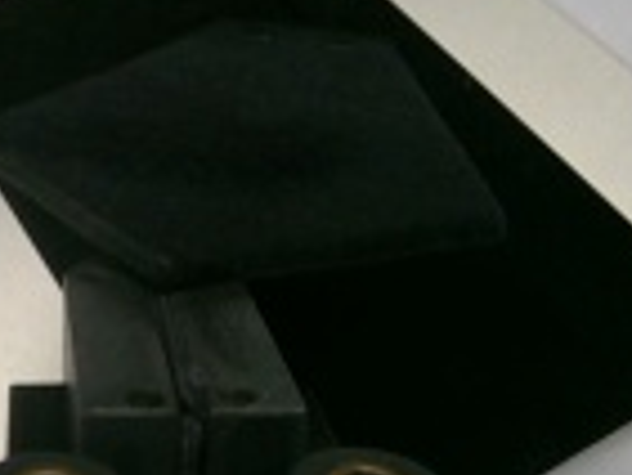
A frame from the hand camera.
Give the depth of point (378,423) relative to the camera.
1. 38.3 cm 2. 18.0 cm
2. 18.0 cm
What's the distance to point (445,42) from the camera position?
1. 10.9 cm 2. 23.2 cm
2. 23.2 cm
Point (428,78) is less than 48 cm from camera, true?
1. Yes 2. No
1. Yes
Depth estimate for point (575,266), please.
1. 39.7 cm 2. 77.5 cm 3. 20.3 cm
3. 20.3 cm
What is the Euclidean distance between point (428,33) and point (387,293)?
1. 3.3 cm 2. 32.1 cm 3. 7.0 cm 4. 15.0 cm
3. 7.0 cm
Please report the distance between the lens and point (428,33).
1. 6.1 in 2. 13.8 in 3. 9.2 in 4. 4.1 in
3. 9.2 in
